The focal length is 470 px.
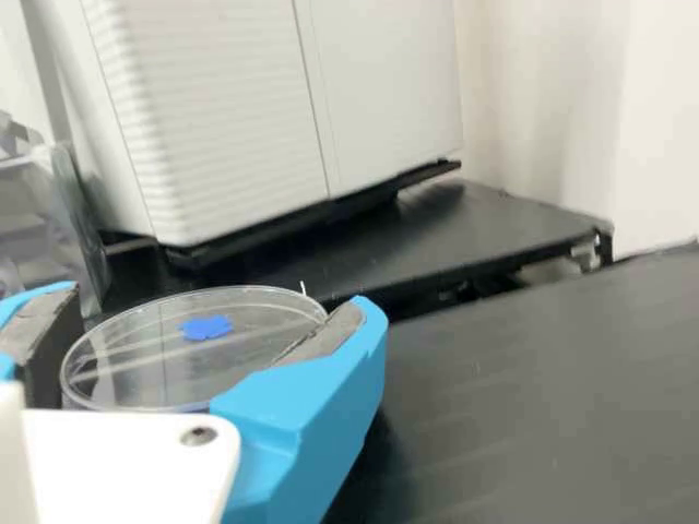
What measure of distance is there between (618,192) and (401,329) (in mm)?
250

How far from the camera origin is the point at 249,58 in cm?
32.5

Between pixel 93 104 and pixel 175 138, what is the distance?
85 millimetres

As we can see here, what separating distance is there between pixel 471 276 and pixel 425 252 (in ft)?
0.141

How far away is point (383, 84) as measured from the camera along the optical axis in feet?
1.357

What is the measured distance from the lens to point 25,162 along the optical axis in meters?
0.304

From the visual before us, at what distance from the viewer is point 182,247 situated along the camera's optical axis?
336 millimetres

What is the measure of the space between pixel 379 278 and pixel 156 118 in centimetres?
16.9

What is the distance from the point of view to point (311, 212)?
0.389 m

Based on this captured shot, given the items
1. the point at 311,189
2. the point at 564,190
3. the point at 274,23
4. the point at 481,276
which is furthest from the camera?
the point at 564,190

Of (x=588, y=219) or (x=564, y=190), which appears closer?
(x=588, y=219)

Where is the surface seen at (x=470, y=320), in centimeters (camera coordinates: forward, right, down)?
(22.0, 5.4, 2.7)

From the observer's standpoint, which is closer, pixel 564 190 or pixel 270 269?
pixel 270 269

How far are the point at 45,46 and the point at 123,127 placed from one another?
0.429ft

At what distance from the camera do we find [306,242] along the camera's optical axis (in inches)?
16.14

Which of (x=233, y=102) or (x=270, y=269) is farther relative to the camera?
(x=270, y=269)

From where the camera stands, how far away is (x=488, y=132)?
50.6cm

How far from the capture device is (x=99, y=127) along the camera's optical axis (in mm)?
344

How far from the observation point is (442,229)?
0.378 meters

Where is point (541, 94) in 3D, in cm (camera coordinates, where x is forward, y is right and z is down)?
(42.1, 16.4, -14.7)

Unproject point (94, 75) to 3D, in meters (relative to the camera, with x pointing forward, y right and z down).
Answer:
(0.317, -0.171, -0.123)

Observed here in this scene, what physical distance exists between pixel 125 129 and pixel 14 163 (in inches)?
2.76

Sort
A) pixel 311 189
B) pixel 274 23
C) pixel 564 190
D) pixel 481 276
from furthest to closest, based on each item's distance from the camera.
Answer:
pixel 564 190, pixel 311 189, pixel 274 23, pixel 481 276
